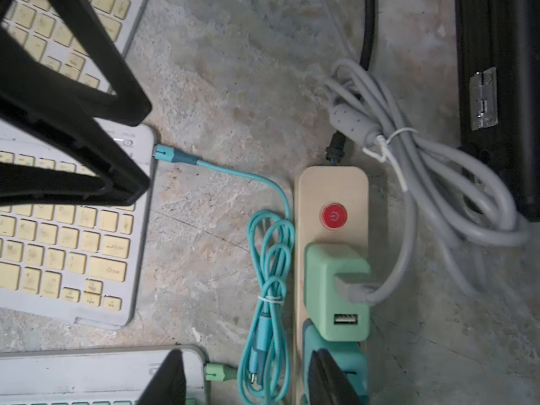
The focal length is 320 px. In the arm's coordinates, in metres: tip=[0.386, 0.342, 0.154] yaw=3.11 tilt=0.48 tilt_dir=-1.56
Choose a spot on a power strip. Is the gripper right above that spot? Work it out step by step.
Power strip: at (330, 191)
Going straight down, the gripper lands at: (245, 262)
Offset right in the picture ≈ 0.056 m
Offset up in the picture ≈ 0.051 m
Picture right, in the arm's axes = (cos(yaw), sin(yaw)) = (cos(3.11), sin(3.11)) = (-1.000, 0.032)
Picture up, in the arm's axes = (-sin(yaw), cos(yaw)) = (-0.032, -1.000)
Move = offset right * picture right + offset up * picture up = 0.056 * (-1.000, 0.032) + 0.051 * (-0.032, -1.000) = (-0.058, -0.049) m
New position = tip + move = (0.386, 0.342) + (-0.058, -0.049) = (0.328, 0.293) m
Length of the move = sqrt((-0.058)^2 + (-0.049)^2) = 0.076 m
Lined up (within 0.02 m)? 0.076 >= 0.02, so no
